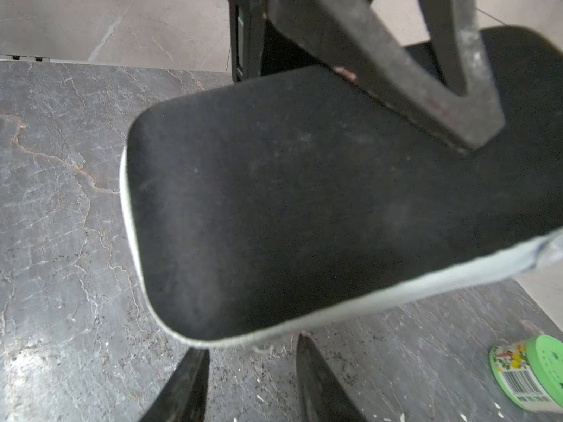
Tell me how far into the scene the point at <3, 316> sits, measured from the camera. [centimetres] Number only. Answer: 16.7
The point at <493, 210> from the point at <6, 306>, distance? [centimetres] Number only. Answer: 31.3
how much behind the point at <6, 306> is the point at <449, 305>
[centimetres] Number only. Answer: 17.5
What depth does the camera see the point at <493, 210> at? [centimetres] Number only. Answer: 7.6
